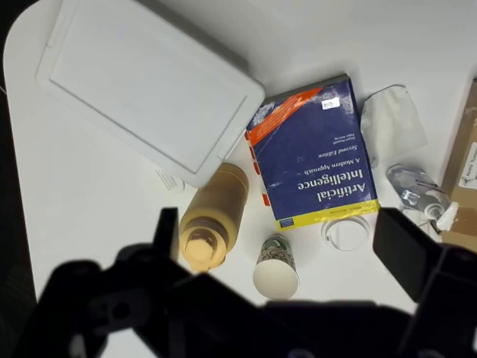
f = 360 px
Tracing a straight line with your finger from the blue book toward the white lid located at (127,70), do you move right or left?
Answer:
Left.
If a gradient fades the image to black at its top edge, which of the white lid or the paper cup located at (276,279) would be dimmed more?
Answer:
The white lid.
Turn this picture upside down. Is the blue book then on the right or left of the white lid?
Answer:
Left.
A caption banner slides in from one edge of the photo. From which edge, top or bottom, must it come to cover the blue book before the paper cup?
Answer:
Top.
